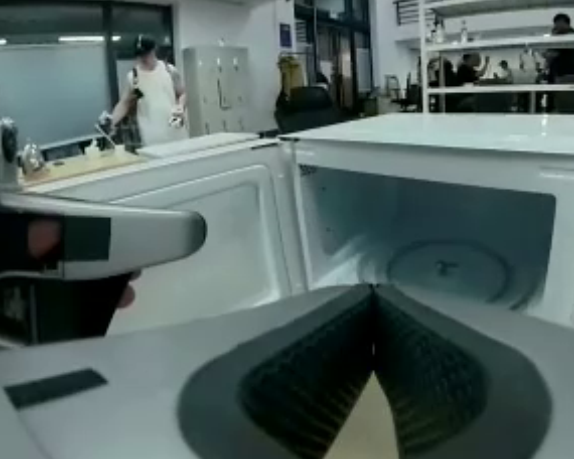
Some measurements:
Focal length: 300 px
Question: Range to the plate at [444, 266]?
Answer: 40.3 centimetres

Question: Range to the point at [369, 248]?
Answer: 47.4 centimetres

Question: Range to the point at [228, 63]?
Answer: 374.4 centimetres

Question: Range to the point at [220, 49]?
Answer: 361.2 centimetres

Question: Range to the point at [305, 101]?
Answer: 191.8 centimetres

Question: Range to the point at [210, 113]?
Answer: 386.4 centimetres

